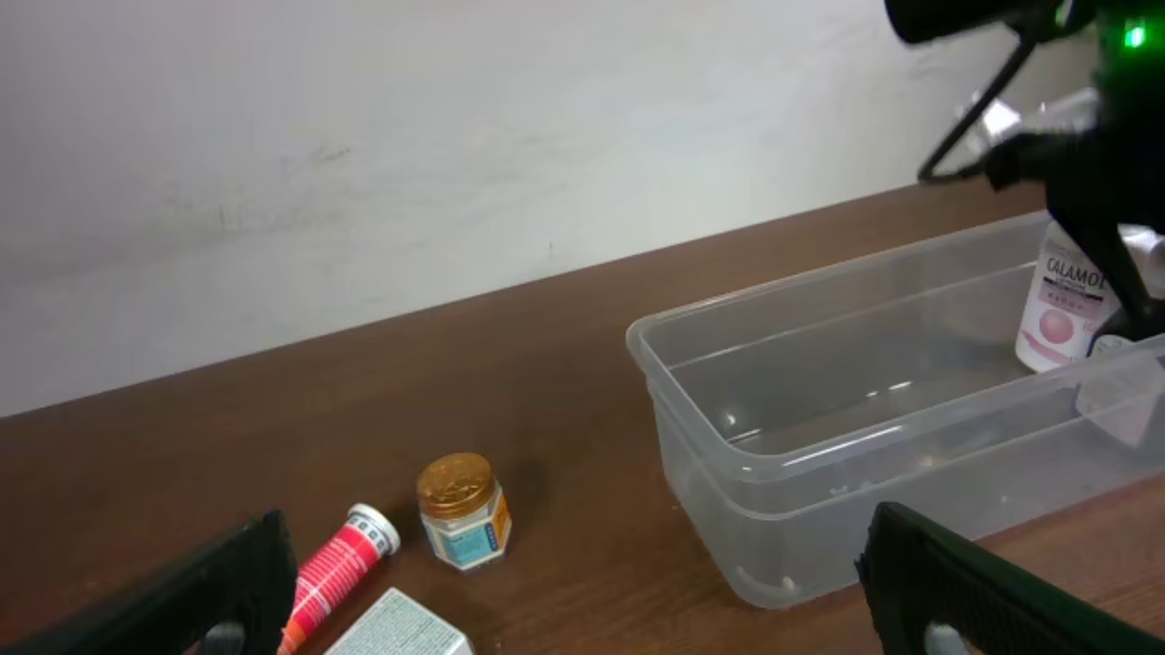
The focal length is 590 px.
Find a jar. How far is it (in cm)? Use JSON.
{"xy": [459, 490], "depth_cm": 29.5}
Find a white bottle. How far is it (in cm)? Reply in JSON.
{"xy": [1074, 302], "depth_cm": 34.4}
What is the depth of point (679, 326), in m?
0.320
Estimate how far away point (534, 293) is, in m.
0.616
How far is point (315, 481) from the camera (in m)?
0.400
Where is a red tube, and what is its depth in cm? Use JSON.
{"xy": [366, 539], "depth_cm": 30.8}
